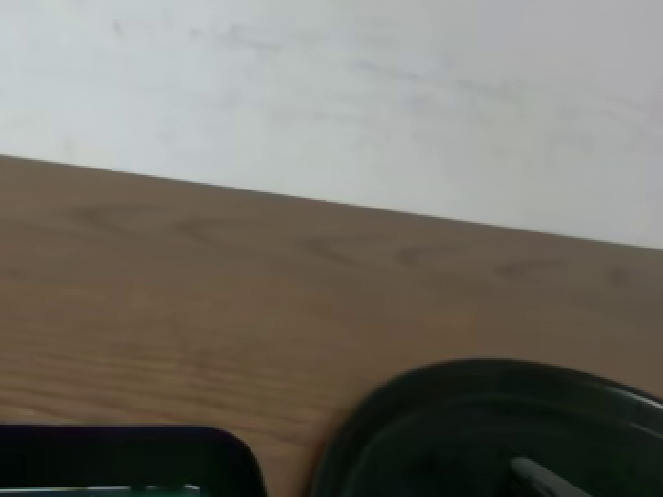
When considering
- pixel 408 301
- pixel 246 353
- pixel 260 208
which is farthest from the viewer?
pixel 260 208

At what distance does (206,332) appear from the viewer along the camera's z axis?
0.40 metres

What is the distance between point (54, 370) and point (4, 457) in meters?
0.09

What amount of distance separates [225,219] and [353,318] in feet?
0.52

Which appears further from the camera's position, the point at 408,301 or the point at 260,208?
the point at 260,208

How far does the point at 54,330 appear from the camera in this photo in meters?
0.36

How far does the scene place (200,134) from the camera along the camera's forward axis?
0.58 meters

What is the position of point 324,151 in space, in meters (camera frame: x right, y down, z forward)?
(-0.009, -0.095, 0.618)

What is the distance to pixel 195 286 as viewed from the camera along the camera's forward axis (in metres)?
0.44

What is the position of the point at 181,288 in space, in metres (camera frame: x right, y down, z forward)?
(-0.108, 0.029, 0.437)

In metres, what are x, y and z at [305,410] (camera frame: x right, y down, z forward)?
(-0.016, 0.095, 0.364)

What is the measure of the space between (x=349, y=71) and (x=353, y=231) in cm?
14.8

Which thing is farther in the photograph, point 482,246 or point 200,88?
point 482,246

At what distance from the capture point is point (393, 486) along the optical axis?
1.084ft

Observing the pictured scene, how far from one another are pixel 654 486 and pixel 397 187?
0.36 metres

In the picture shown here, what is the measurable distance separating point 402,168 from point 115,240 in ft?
1.02

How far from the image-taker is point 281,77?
1.873ft

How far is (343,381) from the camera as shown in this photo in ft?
1.31

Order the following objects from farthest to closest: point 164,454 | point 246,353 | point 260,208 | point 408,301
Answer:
point 260,208
point 408,301
point 246,353
point 164,454

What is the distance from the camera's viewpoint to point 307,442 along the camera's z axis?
1.124 feet

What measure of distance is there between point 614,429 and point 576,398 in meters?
0.03

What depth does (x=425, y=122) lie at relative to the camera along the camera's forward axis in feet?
2.07

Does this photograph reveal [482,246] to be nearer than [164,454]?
No
